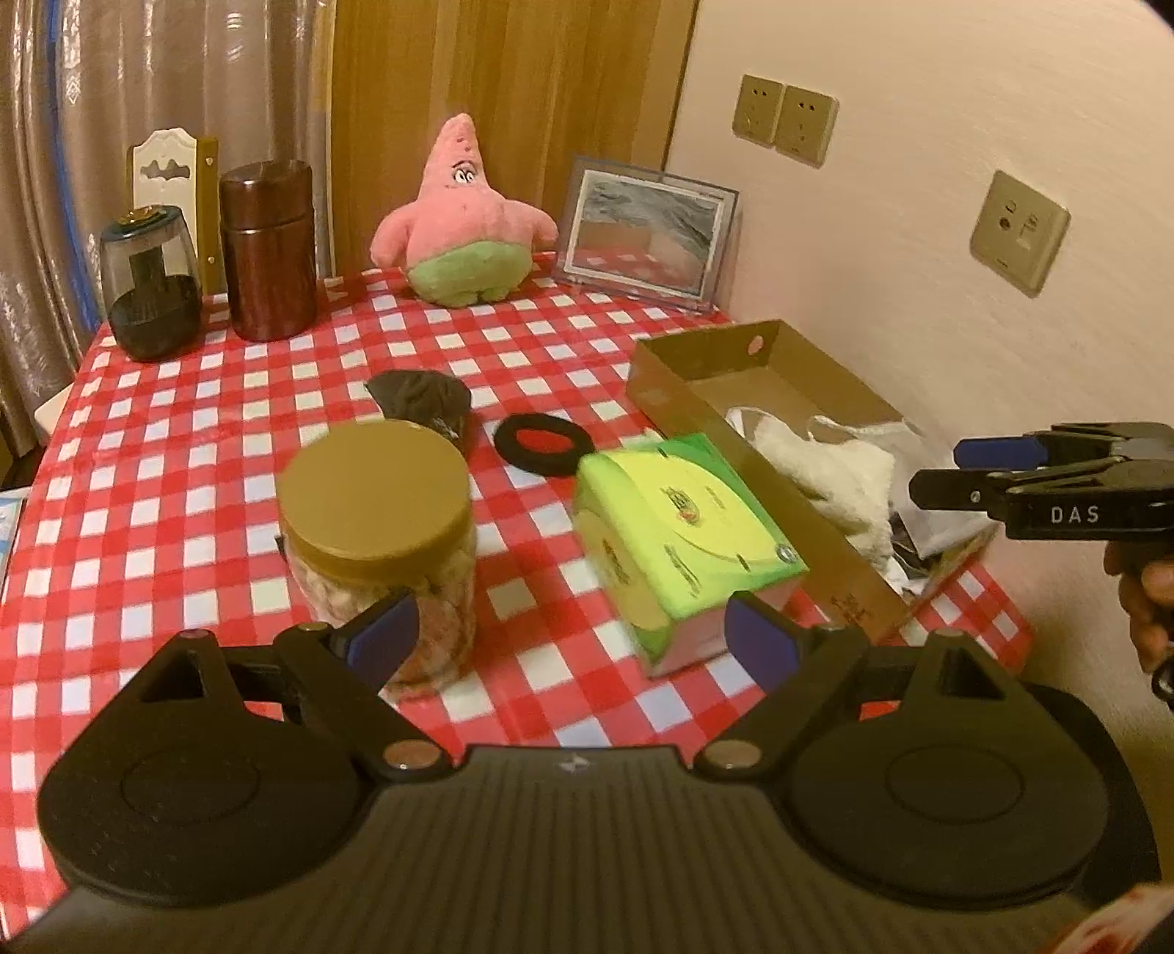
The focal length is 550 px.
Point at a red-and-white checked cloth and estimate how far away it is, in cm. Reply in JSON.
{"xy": [148, 528], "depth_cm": 34.1}
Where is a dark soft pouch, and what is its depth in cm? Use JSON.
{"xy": [430, 398], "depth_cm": 41.3}
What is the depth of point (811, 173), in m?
0.539
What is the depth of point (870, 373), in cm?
54.0
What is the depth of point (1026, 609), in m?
0.380
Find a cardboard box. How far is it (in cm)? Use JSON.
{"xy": [674, 534], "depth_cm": 30.7}
